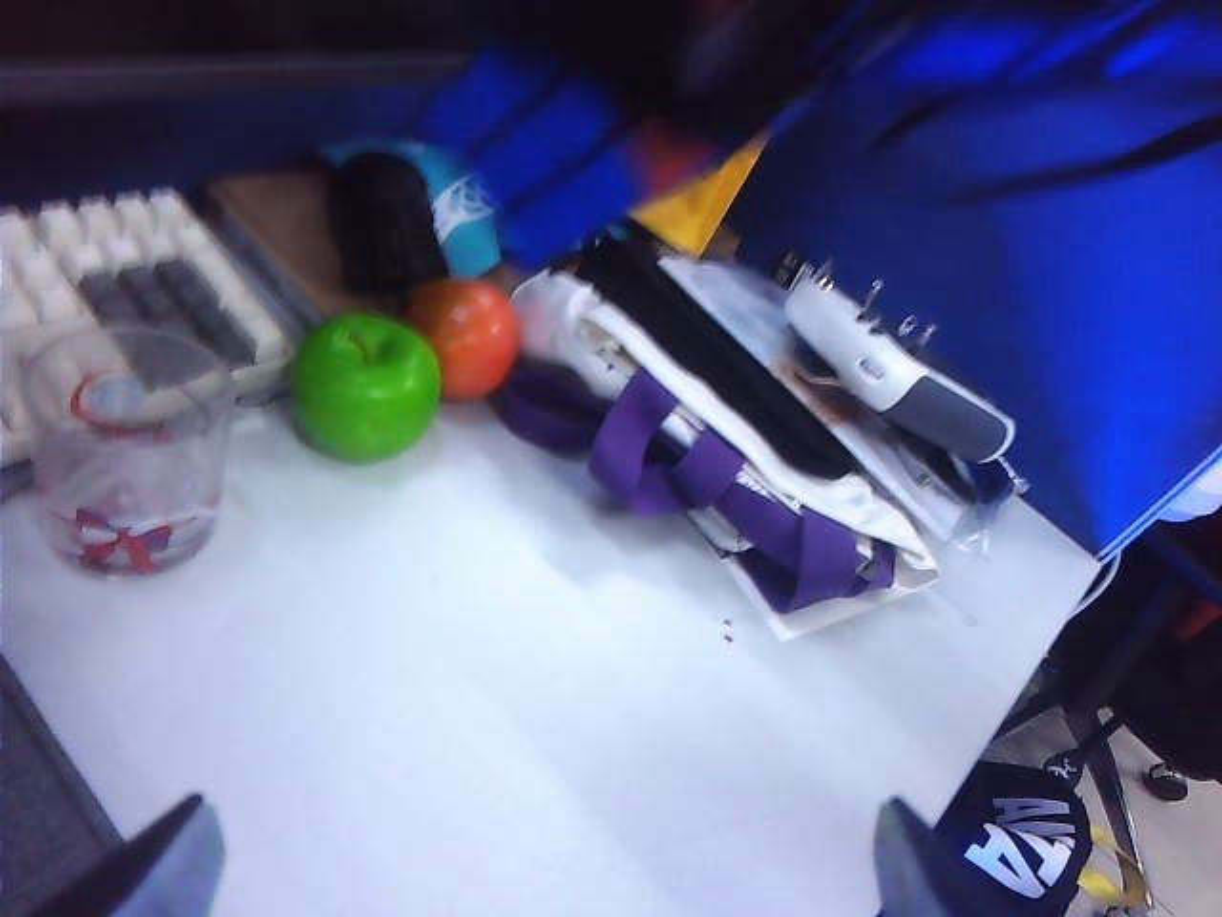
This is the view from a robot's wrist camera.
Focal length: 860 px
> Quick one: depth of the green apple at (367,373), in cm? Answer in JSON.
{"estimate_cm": 45.5}
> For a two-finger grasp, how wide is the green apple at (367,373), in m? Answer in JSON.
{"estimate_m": 0.077}
